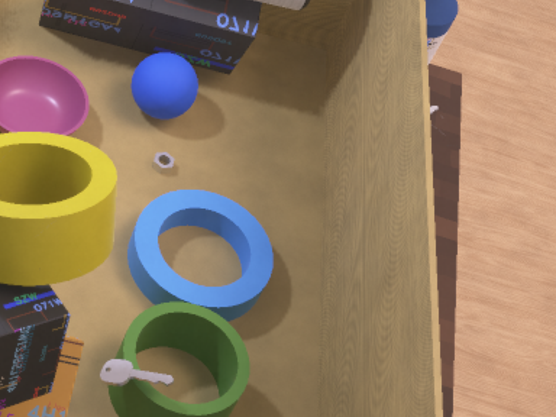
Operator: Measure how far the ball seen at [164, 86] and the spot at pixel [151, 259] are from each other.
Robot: 0.163 m
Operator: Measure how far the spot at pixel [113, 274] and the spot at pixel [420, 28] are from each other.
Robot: 0.301 m
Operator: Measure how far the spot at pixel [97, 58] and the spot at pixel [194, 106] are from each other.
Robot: 0.095 m
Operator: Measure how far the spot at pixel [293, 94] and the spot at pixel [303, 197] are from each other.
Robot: 0.119 m
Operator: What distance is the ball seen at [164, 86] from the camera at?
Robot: 1.177 m
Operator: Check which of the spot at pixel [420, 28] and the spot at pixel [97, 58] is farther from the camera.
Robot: the spot at pixel [97, 58]
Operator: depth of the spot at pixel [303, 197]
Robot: 1.217 m
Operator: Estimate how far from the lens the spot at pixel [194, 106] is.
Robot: 1.242 m
